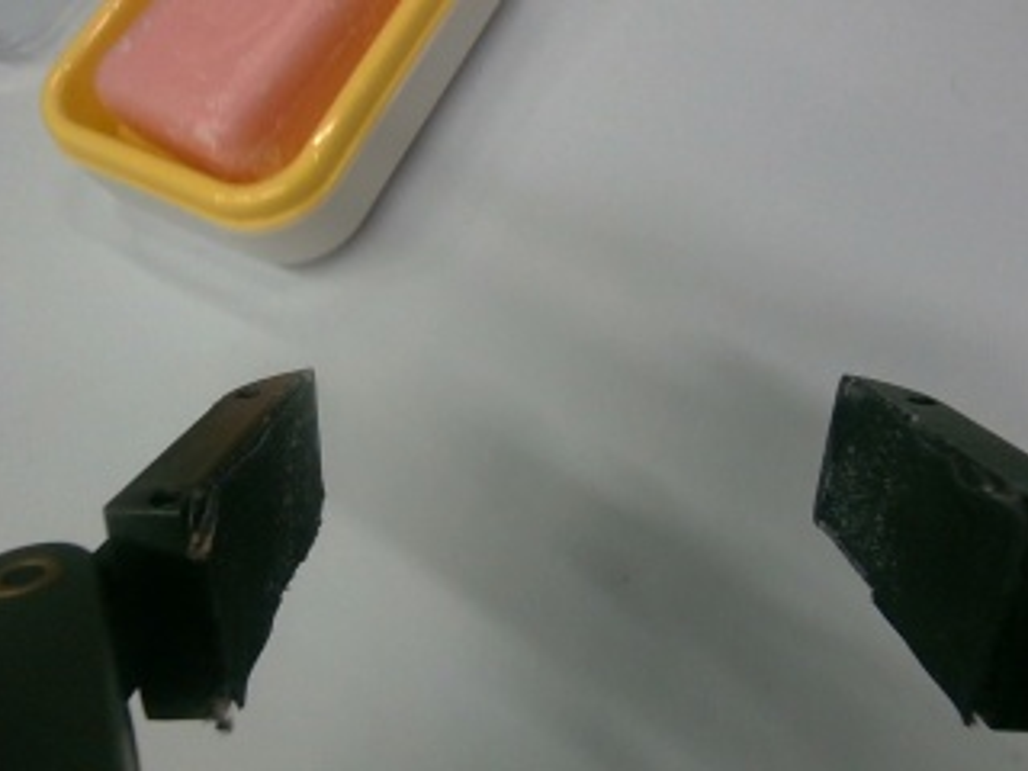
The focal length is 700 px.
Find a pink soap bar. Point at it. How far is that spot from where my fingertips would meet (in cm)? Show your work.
Where the fingertips would meet: pixel (555, 425), depth ≈ 11.2 cm
Pink soap bar: pixel (223, 72), depth ≈ 17.3 cm
Forward = object depth - fingertip depth = 17.3 - 11.2 = 6.1 cm
Right of the fingertips ≈ -7.8 cm
Down from the fingertips ≈ -8.5 cm
Straight-line distance = √(forward² + right² + down²) = √(6.1² + (-7.8)² + (-8.5)²) = 13.0 cm
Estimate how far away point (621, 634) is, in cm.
15.6
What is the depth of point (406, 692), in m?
0.159
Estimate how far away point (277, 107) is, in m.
0.172
